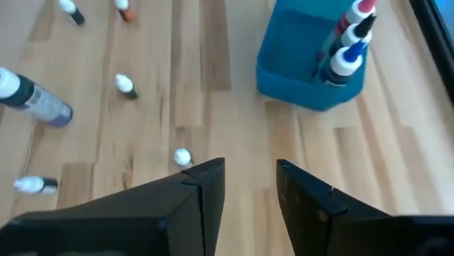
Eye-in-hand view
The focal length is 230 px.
(1) To grab the blue-tipped bottle at (336, 73) from the side while staying clear of the white cap at (10, 82), approach from its left or right side, camera's view?
[A] right
[B] left
Solution: [A]
(2) To keep a napkin apart from the blue-tipped bottle at (336, 73), which side of the photo, right or left, should it be placed on?
[A] left
[B] right
Solution: [A]
